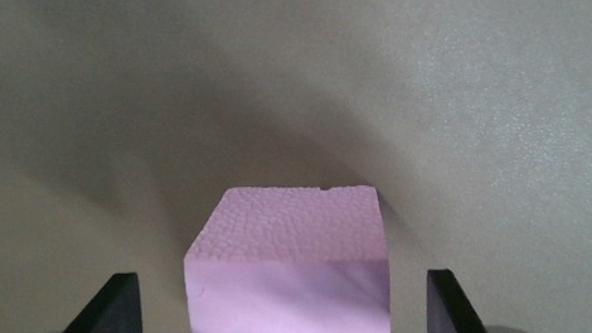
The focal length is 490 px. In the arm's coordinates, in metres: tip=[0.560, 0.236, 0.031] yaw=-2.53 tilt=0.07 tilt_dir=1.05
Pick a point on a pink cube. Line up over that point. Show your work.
Pink cube: at (290, 300)
Going straight down, the gripper lands at: (284, 276)
Gap right in the image ~ 0.004 m
Gap up in the image ~ 0.006 m (as if seen from straight overhead; perspective puts the point's pixel below the landing spot)
Image right, in the arm's axes = (cos(yaw), sin(yaw)) = (cos(-2.53), sin(-2.53)) = (-0.819, -0.574)
Image up, in the arm's axes = (-sin(yaw), cos(yaw)) = (0.574, -0.819)
Move = gap right * image right + gap up * image up = 0.004 * (-0.819, -0.574) + 0.006 * (0.574, -0.819) = (0.000, -0.007) m
Goal = tip + move = (0.560, 0.236) + (0.000, -0.007) = (0.560, 0.229) m
Length of the move = sqrt(0.000**2 + (-0.007)**2) = 0.007 m
Lined up before moving (within 0.02 m)? 0.007 < 0.02, so yes
